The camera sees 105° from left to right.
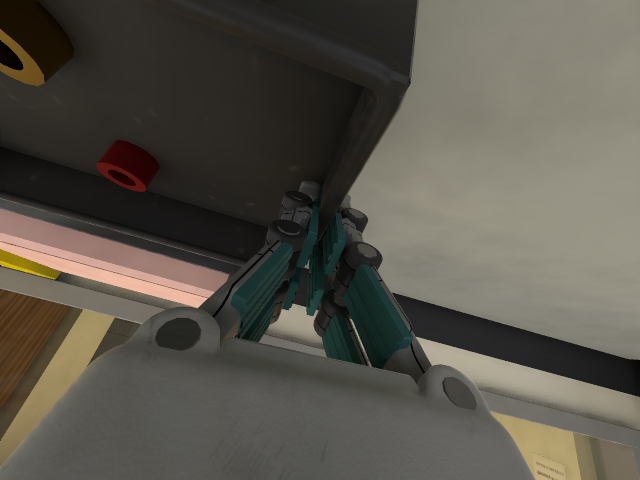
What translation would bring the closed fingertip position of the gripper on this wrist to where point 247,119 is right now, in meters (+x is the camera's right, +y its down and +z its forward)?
(-0.034, -0.057, -0.023)

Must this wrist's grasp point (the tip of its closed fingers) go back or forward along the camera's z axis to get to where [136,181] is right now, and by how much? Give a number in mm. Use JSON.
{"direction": "forward", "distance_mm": 20}

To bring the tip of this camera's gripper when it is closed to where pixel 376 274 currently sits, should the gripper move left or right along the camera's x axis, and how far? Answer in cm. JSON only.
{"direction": "right", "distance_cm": 2.4}

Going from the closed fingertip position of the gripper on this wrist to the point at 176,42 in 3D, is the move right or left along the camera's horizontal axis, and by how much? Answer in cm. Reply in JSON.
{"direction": "left", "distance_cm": 5.5}

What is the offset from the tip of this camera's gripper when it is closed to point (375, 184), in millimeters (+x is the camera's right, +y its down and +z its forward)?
(67, -60, 136)

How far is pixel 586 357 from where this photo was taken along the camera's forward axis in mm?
674

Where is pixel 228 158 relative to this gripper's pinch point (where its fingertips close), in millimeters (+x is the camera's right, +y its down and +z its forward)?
(-55, -47, 8)

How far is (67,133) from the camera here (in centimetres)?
17.1

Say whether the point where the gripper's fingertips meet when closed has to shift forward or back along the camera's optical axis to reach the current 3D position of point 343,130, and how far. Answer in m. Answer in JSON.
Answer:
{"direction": "back", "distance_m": 0.030}

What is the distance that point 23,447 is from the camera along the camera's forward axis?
0.099 feet

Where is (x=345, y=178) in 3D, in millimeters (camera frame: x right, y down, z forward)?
(9, -21, 86)

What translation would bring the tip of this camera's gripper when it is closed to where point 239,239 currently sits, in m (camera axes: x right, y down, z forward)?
(-0.071, 0.004, 0.077)

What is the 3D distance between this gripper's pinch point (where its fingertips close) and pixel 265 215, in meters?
0.08

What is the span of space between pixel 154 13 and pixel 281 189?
10.2 cm

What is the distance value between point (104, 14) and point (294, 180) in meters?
0.11

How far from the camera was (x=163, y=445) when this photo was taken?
0.107 feet

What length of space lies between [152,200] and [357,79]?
0.752 ft

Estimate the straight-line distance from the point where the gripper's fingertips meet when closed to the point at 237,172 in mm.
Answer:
70

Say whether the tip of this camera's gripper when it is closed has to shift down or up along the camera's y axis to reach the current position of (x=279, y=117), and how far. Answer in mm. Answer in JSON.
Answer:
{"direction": "up", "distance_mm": 55}

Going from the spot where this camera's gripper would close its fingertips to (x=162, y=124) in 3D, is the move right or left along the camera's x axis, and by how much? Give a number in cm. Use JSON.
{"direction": "left", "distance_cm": 8.8}
